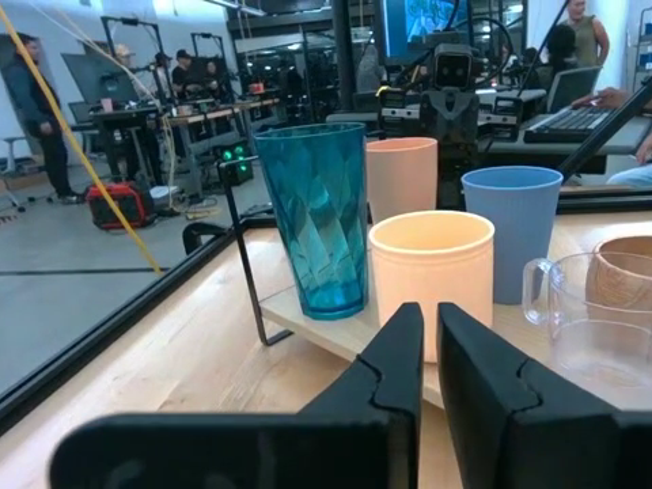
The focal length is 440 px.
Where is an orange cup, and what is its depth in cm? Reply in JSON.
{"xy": [438, 276], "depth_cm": 27.0}
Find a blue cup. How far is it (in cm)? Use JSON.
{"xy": [511, 192], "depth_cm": 32.7}
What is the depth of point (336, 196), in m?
0.34
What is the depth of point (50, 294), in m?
2.62
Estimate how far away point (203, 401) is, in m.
0.36
